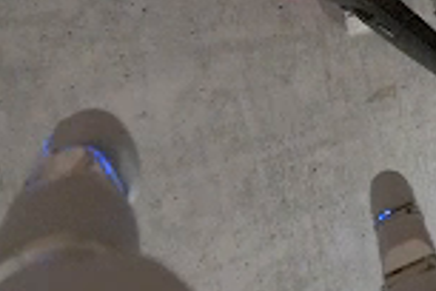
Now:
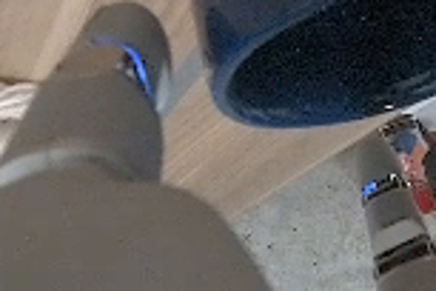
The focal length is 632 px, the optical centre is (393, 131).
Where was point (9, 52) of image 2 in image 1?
out of view
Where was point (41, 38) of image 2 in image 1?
out of view
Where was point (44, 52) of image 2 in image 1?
out of view
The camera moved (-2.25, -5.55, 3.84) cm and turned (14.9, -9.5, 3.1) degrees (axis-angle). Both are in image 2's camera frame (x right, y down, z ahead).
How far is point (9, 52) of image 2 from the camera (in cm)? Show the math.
Match in image 1: out of view, so can't triangulate
Depth by eye ≈ 30.7 cm
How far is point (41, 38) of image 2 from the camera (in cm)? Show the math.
Match in image 1: out of view, so can't triangulate
Depth by eye ≈ 30.3 cm
